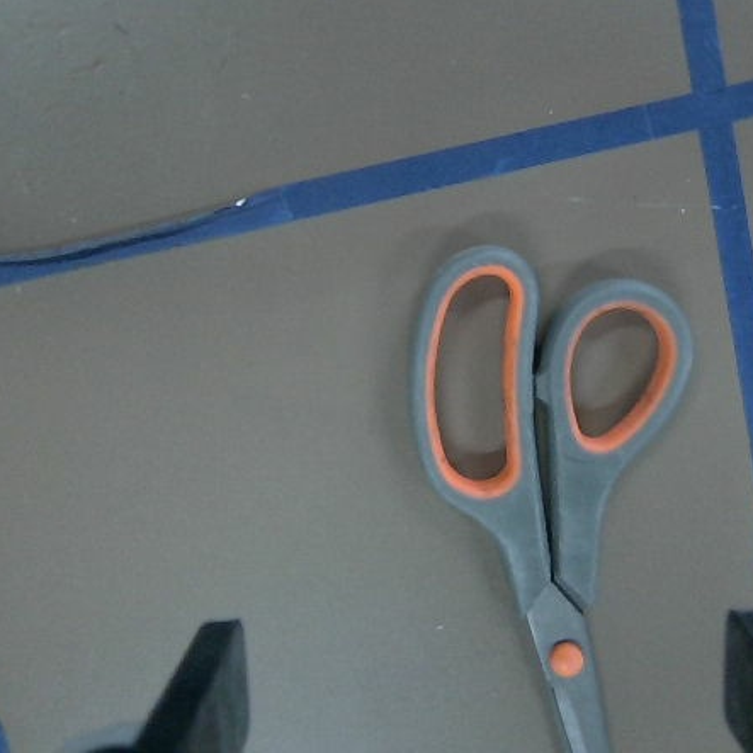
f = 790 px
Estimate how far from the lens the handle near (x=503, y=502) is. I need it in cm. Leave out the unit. 21.9
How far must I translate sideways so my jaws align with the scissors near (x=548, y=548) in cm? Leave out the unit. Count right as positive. +2.3
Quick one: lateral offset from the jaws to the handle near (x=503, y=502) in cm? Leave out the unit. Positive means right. +1.0
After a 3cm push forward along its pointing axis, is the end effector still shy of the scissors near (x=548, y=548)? Yes.
